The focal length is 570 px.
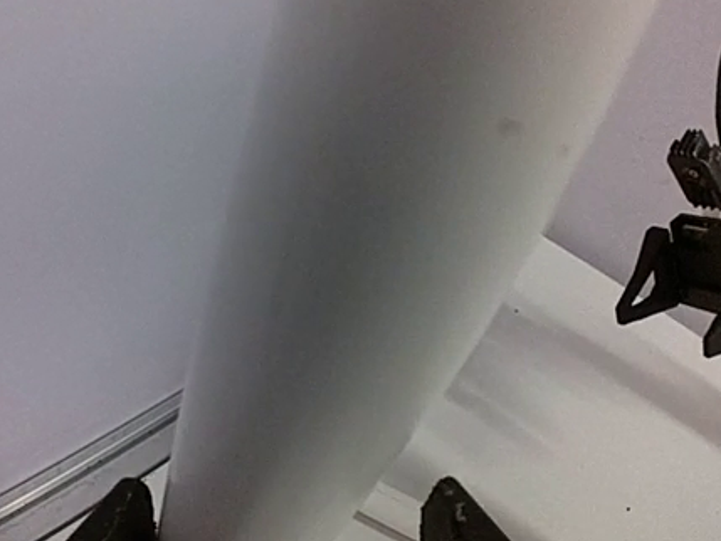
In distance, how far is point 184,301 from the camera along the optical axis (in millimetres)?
370

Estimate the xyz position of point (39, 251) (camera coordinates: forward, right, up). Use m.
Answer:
(0.244, -0.153, 0.007)

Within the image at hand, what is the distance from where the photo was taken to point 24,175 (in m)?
0.213

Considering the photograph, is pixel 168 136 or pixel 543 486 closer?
pixel 168 136

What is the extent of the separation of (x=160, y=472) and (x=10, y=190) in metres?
0.226

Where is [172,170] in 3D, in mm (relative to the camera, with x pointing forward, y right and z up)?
(292, -101, 53)

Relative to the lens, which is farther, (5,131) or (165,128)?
(165,128)

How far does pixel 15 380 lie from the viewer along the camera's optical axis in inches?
10.76

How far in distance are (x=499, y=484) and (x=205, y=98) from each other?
14.08 inches

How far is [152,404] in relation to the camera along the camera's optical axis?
40.5cm

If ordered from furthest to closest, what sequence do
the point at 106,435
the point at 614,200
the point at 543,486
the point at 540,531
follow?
1. the point at 614,200
2. the point at 543,486
3. the point at 540,531
4. the point at 106,435

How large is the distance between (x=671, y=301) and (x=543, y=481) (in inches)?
6.99

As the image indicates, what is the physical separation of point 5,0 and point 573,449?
1.721 ft

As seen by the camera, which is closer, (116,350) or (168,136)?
(168,136)

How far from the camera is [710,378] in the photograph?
0.633 metres

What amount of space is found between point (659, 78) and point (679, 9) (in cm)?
9.5

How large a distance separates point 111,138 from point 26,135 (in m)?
0.047

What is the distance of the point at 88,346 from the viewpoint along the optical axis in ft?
1.022

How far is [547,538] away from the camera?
0.400 metres

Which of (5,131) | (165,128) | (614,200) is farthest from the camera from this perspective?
(614,200)

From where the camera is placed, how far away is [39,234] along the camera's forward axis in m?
0.238

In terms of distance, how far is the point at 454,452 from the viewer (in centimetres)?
44.7

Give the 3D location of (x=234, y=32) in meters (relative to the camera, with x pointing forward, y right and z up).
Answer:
(0.270, -0.063, 0.121)
